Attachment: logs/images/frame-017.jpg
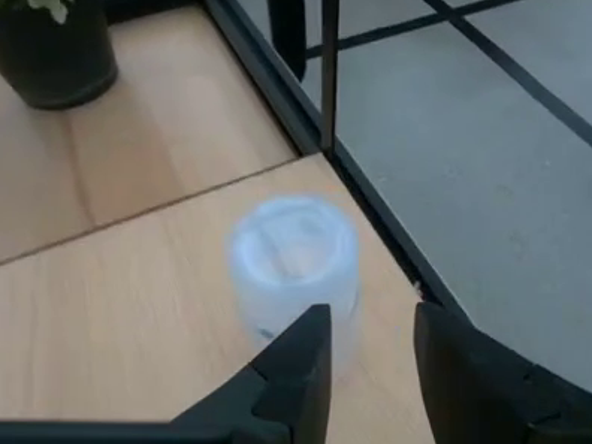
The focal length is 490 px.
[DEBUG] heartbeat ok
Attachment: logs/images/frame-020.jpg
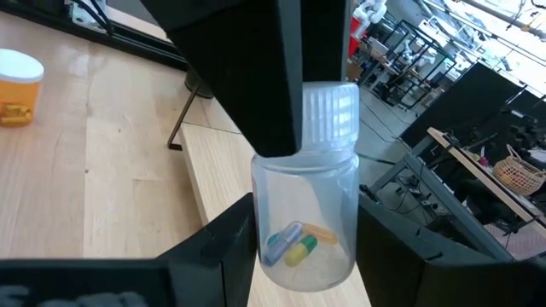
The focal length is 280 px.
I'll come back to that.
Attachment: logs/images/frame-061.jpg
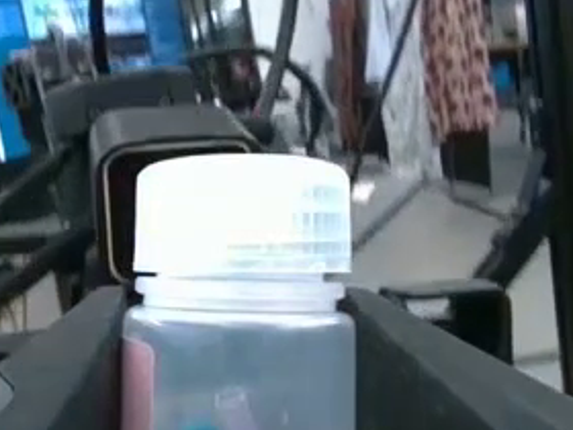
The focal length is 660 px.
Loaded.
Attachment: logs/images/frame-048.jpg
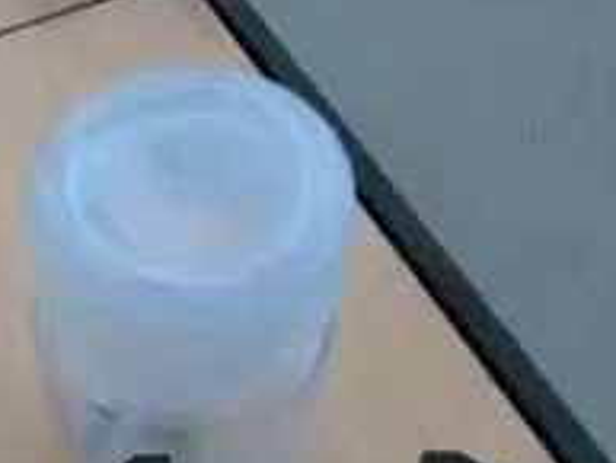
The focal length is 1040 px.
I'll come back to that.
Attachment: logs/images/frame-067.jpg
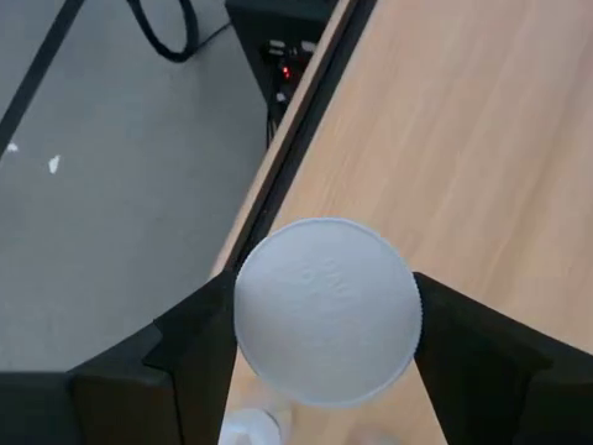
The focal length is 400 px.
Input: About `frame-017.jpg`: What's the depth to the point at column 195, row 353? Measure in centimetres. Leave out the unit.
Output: 16.0
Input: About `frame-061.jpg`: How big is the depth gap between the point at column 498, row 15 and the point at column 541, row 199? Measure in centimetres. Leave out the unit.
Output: 480.0
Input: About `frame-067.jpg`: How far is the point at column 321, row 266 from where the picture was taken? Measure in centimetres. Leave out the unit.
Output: 9.2
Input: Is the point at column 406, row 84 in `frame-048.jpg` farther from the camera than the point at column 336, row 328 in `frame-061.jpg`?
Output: yep
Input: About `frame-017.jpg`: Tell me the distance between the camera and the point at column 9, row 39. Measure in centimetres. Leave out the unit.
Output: 26.2
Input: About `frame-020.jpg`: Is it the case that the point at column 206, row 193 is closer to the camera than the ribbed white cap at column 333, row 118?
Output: nope
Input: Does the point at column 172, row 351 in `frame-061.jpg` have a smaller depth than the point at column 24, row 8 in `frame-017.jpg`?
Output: yep
